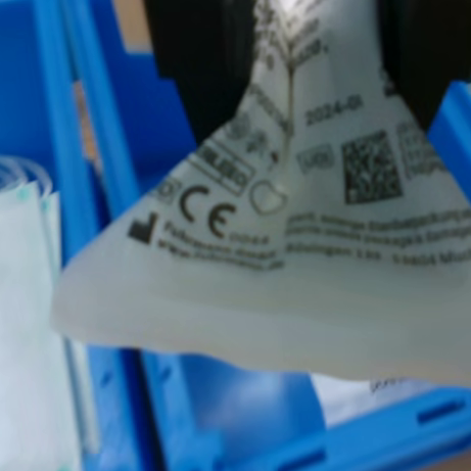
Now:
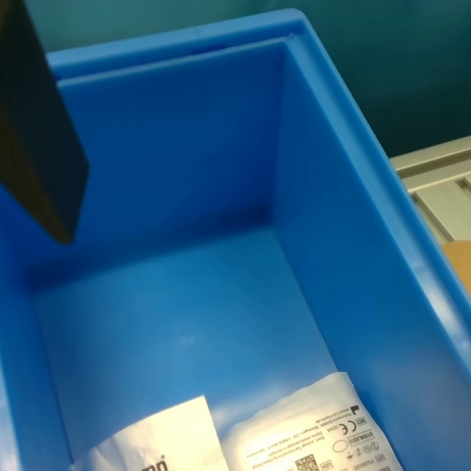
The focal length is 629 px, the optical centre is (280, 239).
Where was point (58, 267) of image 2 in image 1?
[151, 159]
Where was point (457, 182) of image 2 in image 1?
out of view
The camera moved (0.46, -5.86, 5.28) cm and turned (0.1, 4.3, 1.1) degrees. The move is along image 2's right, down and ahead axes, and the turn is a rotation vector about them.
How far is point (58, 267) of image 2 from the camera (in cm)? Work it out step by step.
In image 1: (151, 159)
Lens distortion: small
Corrected for the turn = (151, 159) rotated by (-0.1, -4.3, -1.1) degrees = (99, 162)
Shift in y = 162 - 267 = -105 px
Pixels from centre = 162 - 239 = -77 px
Depth = (focal length * move down - pixels from centre * move ahead) / shift = (629 * (-5.86) - (-77) * 5.28) / (-105) = (-3685.94 - (-406.56)) / (-105) = -3279.38 / (-105) = 31.2 cm
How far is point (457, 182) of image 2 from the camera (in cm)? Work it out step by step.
In image 1: out of view, so can't triangulate
Depth: about 43.3 cm
